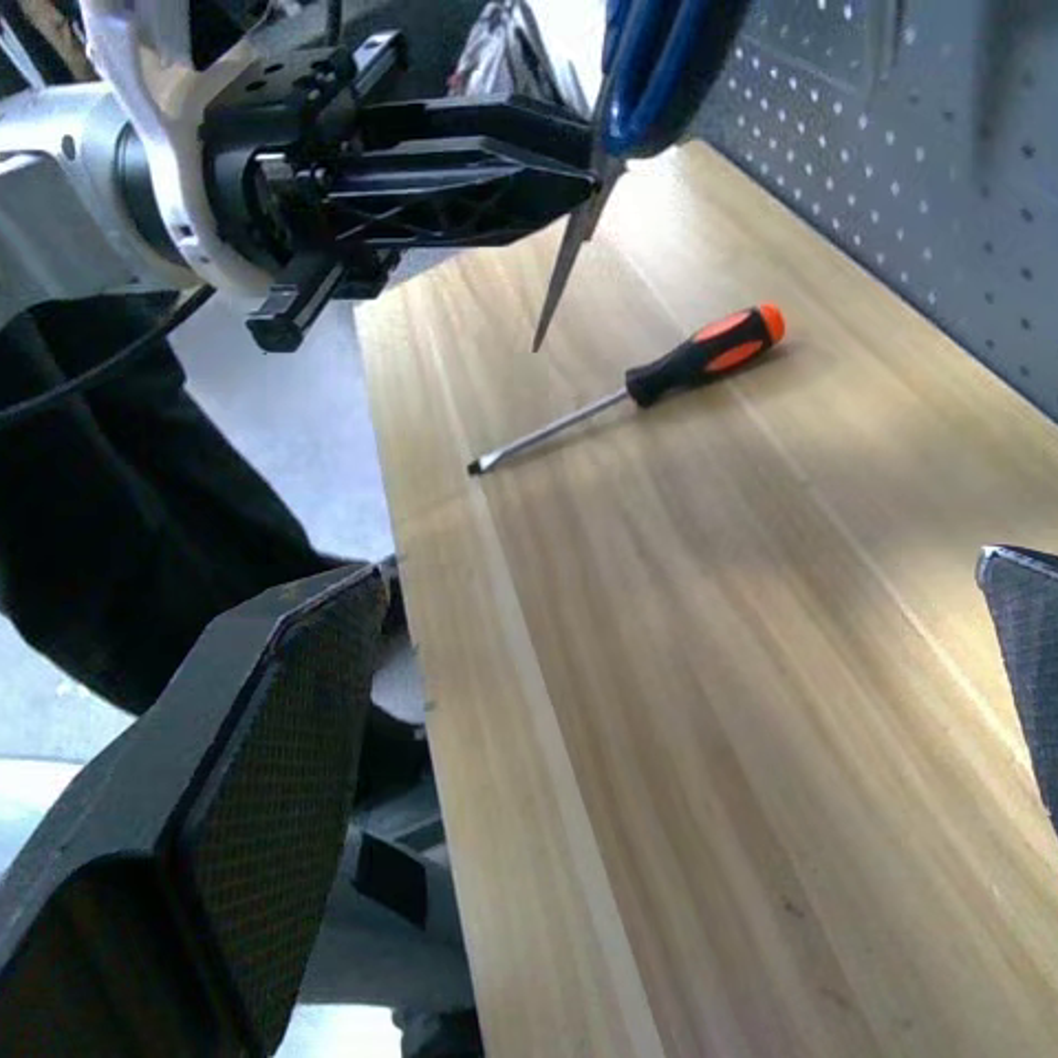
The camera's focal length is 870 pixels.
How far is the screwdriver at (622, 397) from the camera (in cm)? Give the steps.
Physical size ≈ 18.4 cm
Endpoints: (471, 473), (780, 318)
Apparent size = √((780 - 471)² + (473 - 318)²) = 346 px
Depth = focal length × physical size / apparent size = 870 × 18.4 / 346 = 46.3 cm
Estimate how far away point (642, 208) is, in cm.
61.7
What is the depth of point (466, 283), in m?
0.635
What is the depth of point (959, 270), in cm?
39.5
